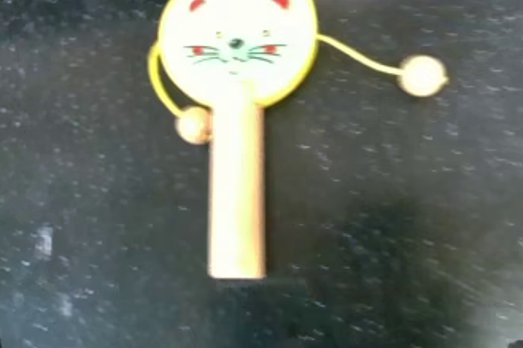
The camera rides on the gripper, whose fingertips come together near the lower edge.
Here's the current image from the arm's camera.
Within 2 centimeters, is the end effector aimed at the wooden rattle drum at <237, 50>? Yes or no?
No.

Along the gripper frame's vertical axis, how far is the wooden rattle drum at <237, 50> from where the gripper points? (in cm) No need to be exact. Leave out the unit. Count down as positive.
-3

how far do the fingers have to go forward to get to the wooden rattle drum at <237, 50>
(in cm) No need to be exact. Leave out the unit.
9

